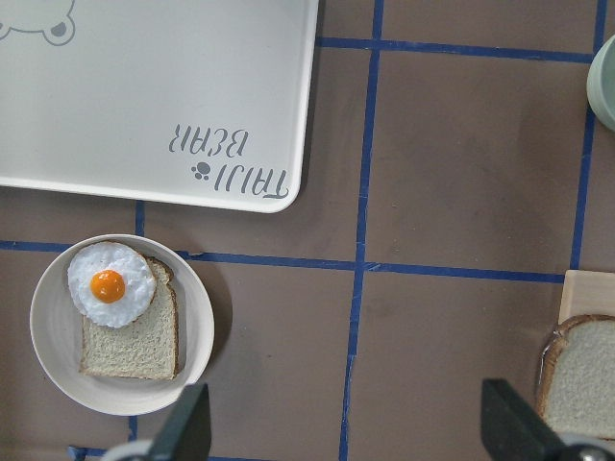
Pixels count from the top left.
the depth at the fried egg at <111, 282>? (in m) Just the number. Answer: 0.46
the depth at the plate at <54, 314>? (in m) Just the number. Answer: 0.49
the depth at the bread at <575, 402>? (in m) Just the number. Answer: 0.49
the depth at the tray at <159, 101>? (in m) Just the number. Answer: 0.48
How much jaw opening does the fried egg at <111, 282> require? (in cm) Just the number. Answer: 9
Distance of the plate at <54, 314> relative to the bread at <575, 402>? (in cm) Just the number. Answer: 58
